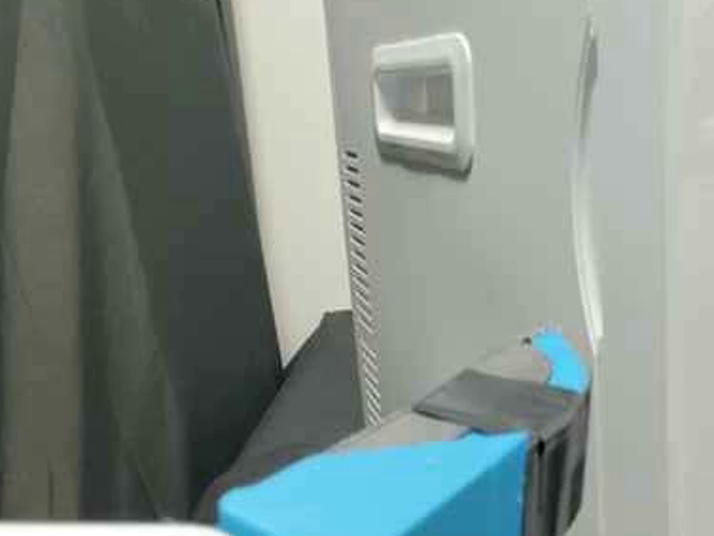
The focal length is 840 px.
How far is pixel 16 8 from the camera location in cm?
112.5

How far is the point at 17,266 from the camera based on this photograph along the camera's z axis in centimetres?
111.6

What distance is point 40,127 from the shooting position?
112.6cm

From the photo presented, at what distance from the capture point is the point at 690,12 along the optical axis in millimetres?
268

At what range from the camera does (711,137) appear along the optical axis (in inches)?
10.83

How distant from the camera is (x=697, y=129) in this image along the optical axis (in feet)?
0.904

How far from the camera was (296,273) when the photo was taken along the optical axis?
149.2 centimetres

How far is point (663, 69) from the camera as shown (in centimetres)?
27.5

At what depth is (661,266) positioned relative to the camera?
29.1cm
